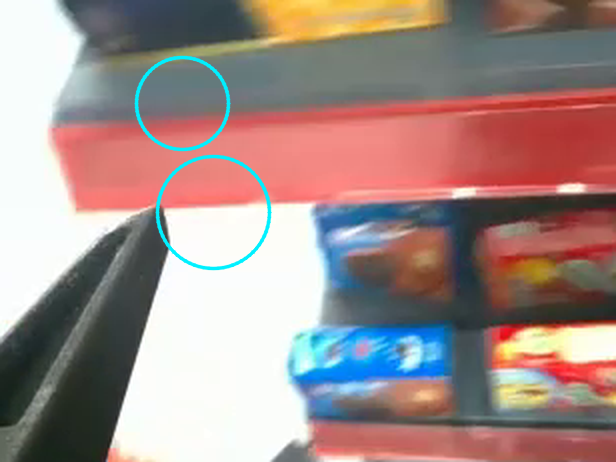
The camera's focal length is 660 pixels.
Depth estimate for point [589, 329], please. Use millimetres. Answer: 501 mm
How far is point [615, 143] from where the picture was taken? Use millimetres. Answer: 218 mm
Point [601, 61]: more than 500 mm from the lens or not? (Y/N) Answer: N
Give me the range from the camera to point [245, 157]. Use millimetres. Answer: 255 mm
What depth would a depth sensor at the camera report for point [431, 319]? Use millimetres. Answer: 613 mm
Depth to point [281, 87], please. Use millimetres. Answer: 248 mm
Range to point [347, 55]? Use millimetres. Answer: 247 mm
